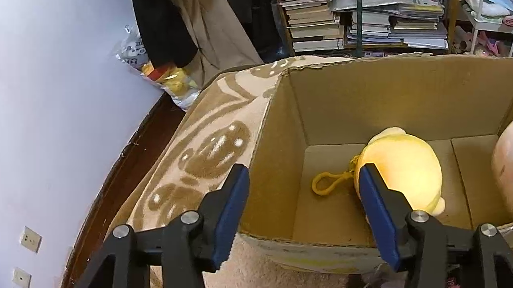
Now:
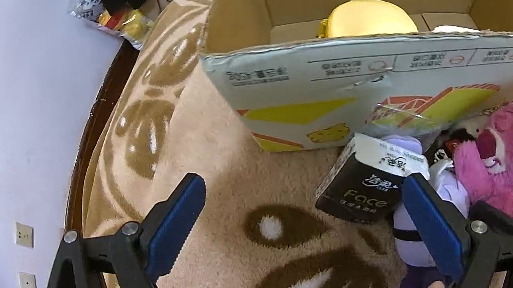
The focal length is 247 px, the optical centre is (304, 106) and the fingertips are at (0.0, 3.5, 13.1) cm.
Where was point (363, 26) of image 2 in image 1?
[390, 176]
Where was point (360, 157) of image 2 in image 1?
out of view
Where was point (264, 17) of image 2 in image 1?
[300, 142]
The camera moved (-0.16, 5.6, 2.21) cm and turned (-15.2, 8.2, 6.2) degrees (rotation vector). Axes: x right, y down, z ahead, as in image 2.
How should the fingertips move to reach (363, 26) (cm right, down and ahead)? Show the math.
In image 1: (390, 176)
Lens distortion: too large to triangulate
Depth by eye ~ 18.2 cm
Right of the camera ~ 4.6 cm
Down from the camera ~ -6.2 cm
Offset = (right, down, depth) - fingertips = (4.6, -6.2, 18.2) - (0.0, 3.5, 13.1) = (4.6, -9.7, 5.1) cm
Would the fingertips close on that exact spot? no
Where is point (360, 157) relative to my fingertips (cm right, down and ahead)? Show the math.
In image 1: out of view, so can't triangulate
Depth by eye ~ 11.4 cm
Right of the camera ~ 2.7 cm
Down from the camera ~ 2.5 cm
Offset = (right, down, depth) - fingertips = (2.7, 2.5, 11.4) - (0.0, 3.5, 13.1) = (2.7, -1.0, -1.7) cm
Would the fingertips close on that exact spot? maybe
